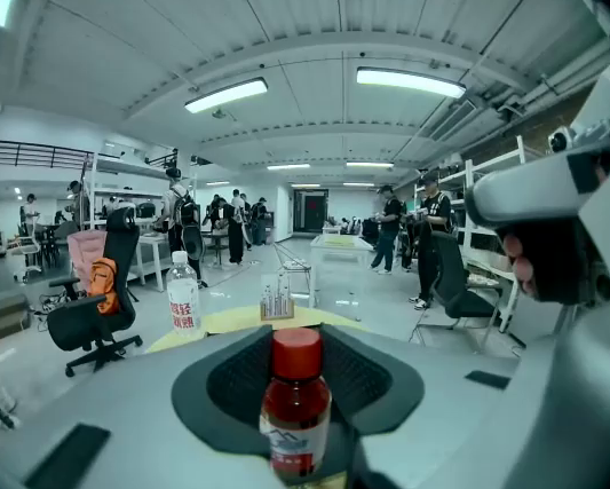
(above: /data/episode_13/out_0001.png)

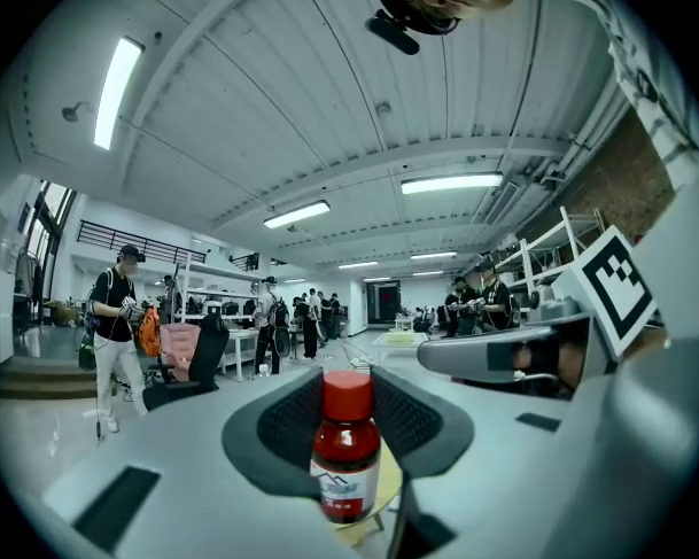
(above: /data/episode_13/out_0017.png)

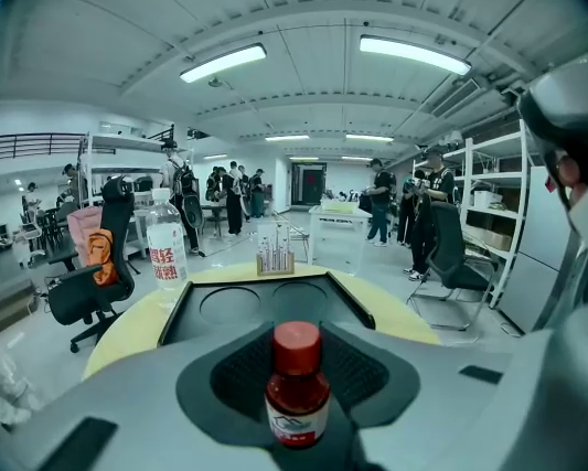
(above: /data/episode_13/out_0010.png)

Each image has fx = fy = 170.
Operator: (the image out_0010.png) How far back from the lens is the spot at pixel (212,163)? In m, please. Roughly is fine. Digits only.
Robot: 5.1
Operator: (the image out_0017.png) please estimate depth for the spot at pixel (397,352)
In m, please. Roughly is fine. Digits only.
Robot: 2.1
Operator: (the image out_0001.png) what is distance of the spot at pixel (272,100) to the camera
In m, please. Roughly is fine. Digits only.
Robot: 2.2
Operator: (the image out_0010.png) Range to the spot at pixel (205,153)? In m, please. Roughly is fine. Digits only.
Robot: 5.0
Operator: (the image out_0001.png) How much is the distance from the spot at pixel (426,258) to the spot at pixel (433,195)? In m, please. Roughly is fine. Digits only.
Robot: 0.8
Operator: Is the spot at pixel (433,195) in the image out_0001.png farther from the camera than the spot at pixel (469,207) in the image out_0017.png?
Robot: no
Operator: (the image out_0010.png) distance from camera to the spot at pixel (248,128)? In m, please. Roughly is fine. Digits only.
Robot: 4.3
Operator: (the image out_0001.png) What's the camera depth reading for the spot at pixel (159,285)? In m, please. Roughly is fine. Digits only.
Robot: 1.9
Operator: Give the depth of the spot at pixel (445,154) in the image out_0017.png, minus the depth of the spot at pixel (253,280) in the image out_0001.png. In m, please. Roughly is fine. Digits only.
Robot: -1.3
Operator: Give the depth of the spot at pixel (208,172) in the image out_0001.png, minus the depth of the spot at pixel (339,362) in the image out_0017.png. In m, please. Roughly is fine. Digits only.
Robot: 1.2
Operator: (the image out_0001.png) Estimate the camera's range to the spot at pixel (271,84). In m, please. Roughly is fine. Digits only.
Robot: 1.8
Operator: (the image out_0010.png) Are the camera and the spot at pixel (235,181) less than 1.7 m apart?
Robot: no
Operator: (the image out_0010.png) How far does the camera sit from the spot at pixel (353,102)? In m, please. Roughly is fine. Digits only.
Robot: 2.6
